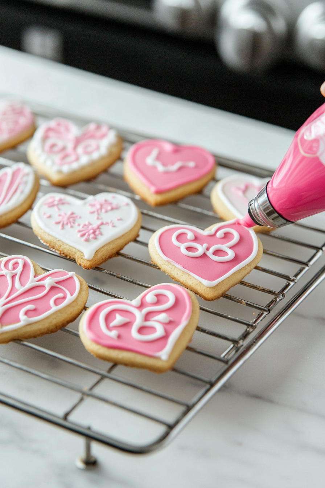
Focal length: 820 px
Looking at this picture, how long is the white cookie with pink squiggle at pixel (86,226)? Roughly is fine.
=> 0.07 meters.
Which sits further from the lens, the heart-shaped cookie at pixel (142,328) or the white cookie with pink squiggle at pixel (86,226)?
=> The white cookie with pink squiggle.
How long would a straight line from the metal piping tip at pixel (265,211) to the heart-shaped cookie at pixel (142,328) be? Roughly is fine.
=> 0.10 meters.
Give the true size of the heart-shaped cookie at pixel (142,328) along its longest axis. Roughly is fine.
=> 0.07 meters.
